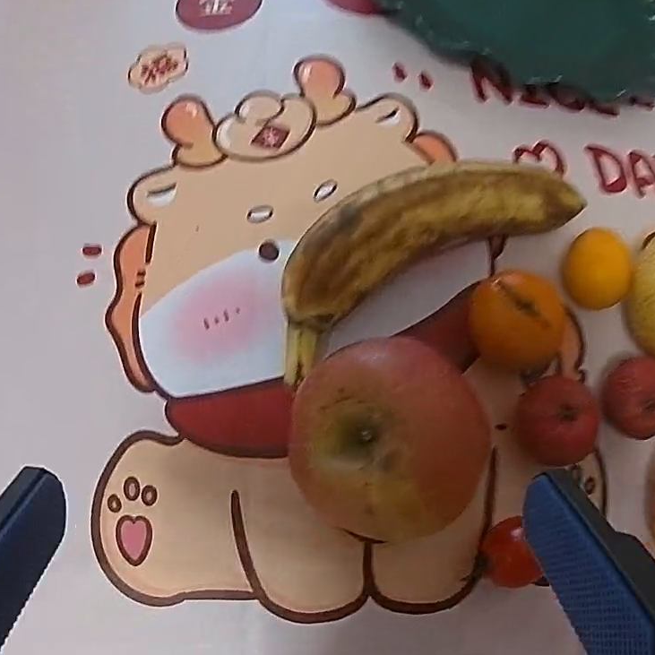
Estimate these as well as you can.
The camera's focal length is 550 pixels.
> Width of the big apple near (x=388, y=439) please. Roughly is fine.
roughly 6 centimeters
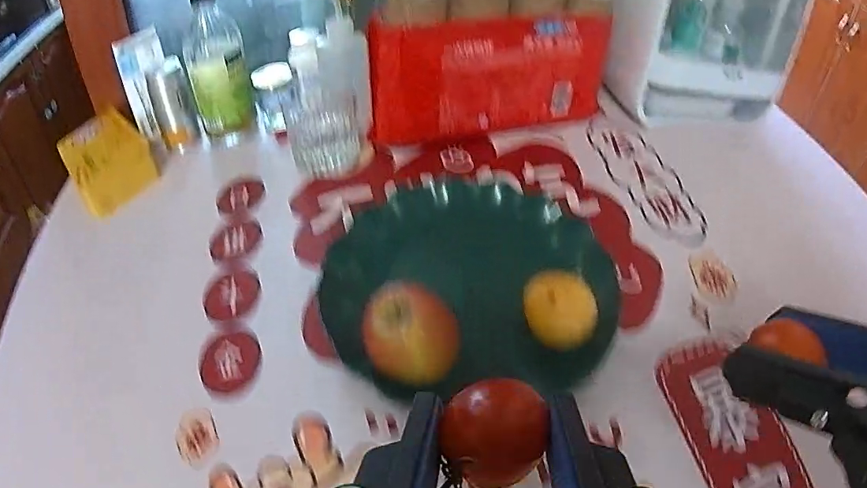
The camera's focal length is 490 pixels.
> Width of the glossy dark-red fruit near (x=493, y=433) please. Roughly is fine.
roughly 3 centimeters
